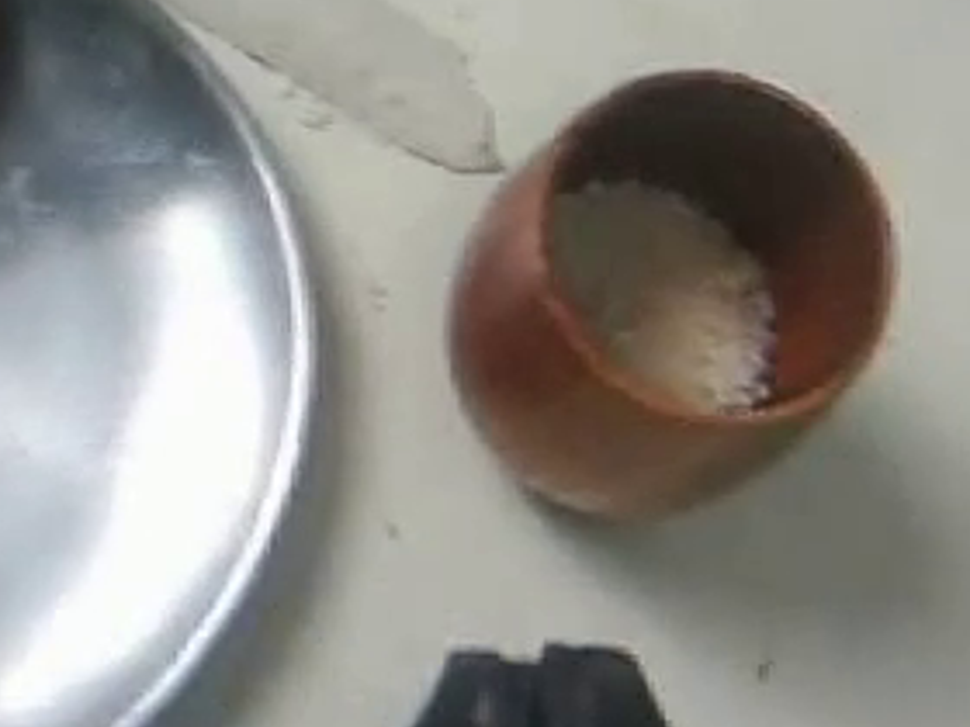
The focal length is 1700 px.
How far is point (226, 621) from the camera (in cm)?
31.1
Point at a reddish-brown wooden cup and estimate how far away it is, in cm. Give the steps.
Location: (580, 431)
Edges: (494, 446), (843, 141)
Apparent size = √((843 - 494)² + (446 - 141)²) = 463 px
Real size ≈ 8.4 cm
Distance from the camera = focal length · real size / apparent size = 1700 · 8.4 / 463 = 30.8 cm
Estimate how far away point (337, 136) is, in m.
0.37
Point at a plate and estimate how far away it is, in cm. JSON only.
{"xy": [64, 389], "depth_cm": 32.9}
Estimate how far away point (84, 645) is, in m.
0.31
